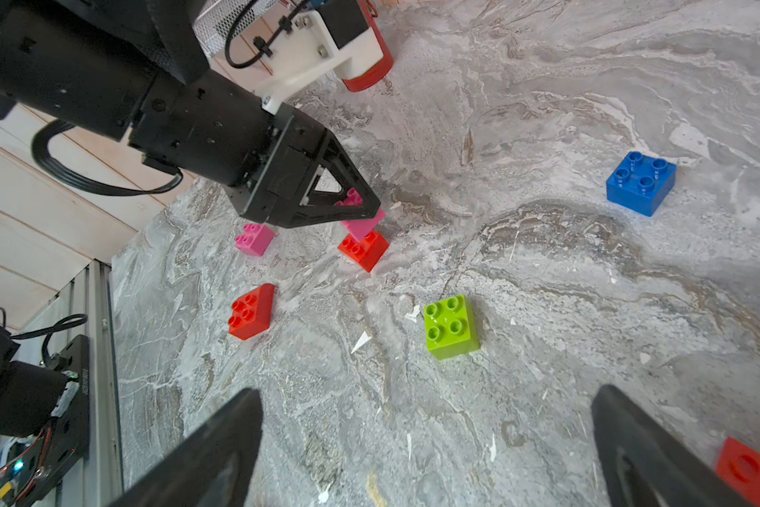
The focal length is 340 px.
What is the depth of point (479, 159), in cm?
35.4
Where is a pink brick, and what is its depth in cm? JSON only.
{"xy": [252, 242], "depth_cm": 41.2}
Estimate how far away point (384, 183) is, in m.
0.399
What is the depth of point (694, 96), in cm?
28.6
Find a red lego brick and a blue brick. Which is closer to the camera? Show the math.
Red lego brick: at (249, 321), depth ~ 33.1 cm
Blue brick: at (642, 180), depth ~ 23.8 cm
Depths: 23.8 < 33.1
Closer to the camera: blue brick
